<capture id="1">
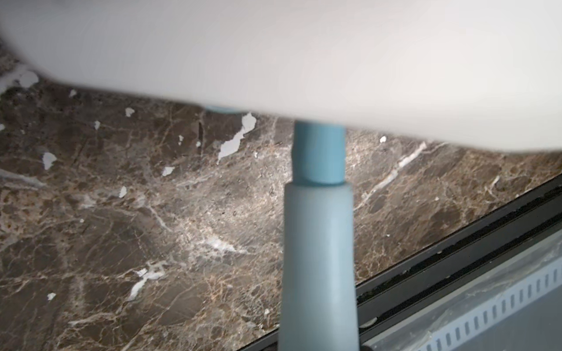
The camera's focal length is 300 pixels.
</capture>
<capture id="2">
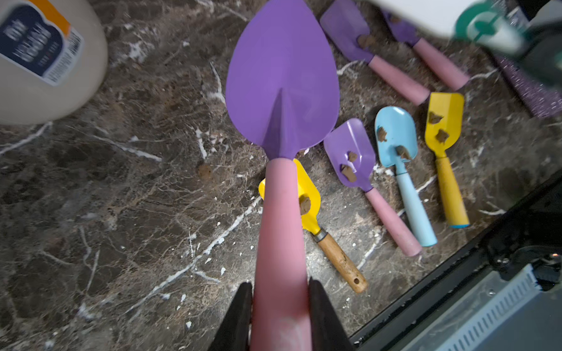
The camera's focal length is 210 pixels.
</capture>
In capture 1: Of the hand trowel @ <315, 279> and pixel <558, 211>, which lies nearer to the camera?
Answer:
hand trowel @ <315, 279>
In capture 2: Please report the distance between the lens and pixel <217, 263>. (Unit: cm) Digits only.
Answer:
27.6
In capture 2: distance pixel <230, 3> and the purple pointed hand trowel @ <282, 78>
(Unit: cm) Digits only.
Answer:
28.3
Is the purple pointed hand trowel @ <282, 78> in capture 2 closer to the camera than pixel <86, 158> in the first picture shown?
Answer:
yes
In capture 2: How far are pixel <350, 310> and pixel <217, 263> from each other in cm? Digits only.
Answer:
19.8
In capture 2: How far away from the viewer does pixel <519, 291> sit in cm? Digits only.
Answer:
37.2
